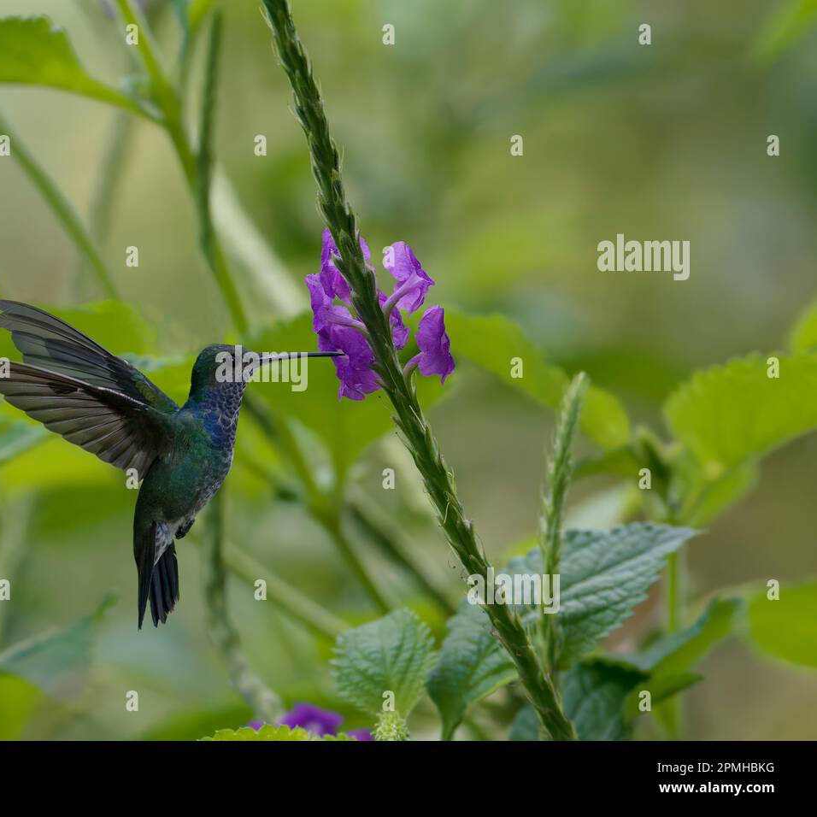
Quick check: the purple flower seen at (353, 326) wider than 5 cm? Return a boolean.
False

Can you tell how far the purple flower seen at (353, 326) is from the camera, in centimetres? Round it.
Looks like 35 cm.

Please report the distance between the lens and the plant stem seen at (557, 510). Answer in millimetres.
Roughly 370 mm from the viewpoint.

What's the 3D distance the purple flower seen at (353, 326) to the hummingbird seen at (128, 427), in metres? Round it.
Roughly 0.06 m in a straight line.

